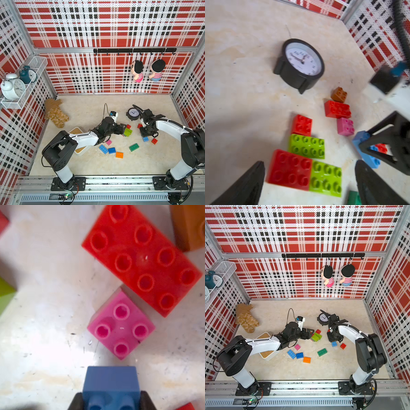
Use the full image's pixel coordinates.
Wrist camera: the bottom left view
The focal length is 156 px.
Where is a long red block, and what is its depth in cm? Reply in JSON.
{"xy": [141, 253], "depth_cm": 8.3}
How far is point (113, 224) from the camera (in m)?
0.080
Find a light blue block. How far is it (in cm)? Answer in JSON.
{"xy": [111, 382], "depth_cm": 8.8}
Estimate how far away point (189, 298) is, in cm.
11.0
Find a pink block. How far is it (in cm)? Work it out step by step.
Position in the image: (120, 327)
Endpoints: (102, 343), (138, 307)
Size in pixels = √((138 − 102)² + (343 − 307)²) = 51 px
Actual size ≈ 3.1 cm
Distance = focal length × actual size ÷ size in pixels = 156 × 3.1 ÷ 51 = 9.5 cm
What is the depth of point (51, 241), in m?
0.101
